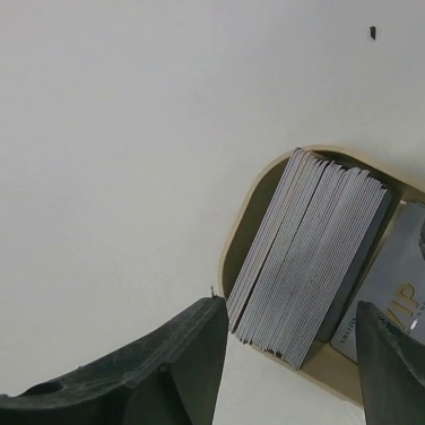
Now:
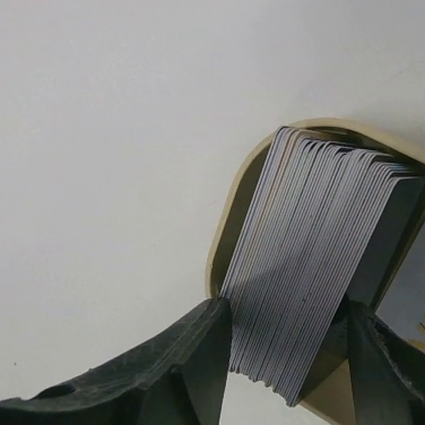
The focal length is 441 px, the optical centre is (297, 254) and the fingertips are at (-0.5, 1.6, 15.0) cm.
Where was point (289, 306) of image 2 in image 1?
[295, 292]
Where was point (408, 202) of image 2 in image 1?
[382, 213]
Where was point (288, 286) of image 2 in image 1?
[295, 276]
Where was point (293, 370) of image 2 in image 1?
[298, 343]
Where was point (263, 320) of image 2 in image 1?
[274, 303]
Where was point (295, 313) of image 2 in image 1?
[300, 298]
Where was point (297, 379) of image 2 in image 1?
[302, 351]
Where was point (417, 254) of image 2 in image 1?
[388, 252]
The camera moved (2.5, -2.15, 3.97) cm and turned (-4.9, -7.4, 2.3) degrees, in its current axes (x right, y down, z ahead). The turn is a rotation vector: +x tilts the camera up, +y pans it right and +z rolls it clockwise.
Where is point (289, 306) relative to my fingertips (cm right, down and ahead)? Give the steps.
Same point in image 1: (295, 292)
Lens distortion: small
With the camera's turn undone = (295, 292) rotated by (4.9, 7.4, -2.3) degrees = (353, 253)
Shift in x = 353 − 289 = 64 px
Pixels from centre = 353 − 297 = 56 px
Depth = (focal length × move right − pixels from centre × move ahead) / shift = (441 × 2.5 − 56 × 3.97) / 64 = (1102.5 − 222.32) / 64 = 880.18 / 64 = 13.8 cm
Right of the camera = (x − centre x) × depth / focal length = (289 − 297) × 13.8 / 441 = -0.3 cm
Down from the camera = (y − centre y) × depth / focal length = (306 − 254) × 13.8 / 441 = 1.6 cm
From the fingertips = (right, down, depth) − fingertips = (-0.3, 1.6, 13.8) − (-0.5, 1.6, 15.0) = (0.2, 0.0, -1.2) cm
Would closing now pinch that exact spot? yes
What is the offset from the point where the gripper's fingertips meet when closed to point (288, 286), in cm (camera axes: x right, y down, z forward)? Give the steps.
Same point in image 1: (295, 276)
Lens distortion: small
With the camera's turn undone = (295, 276) rotated by (4.9, 7.4, -2.3) degrees = (352, 237)
Shift in x = 352 − 288 = 64 px
Pixels from centre = 352 − 297 = 55 px
Depth = (focal length × move right − pixels from centre × move ahead) / shift = (441 × 2.5 − 55 × 3.97) / 64 = (1102.5 − 218.35) / 64 = 884.15 / 64 = 13.8 cm
Right of the camera = (x − centre x) × depth / focal length = (288 − 297) × 13.8 / 441 = -0.3 cm
Down from the camera = (y − centre y) × depth / focal length = (286 − 254) × 13.8 / 441 = 1.0 cm
From the fingertips = (right, down, depth) − fingertips = (-0.3, 1.0, 13.8) − (-0.5, 1.6, 15.0) = (0.2, -0.6, -1.2) cm
Would closing now pinch that exact spot? maybe
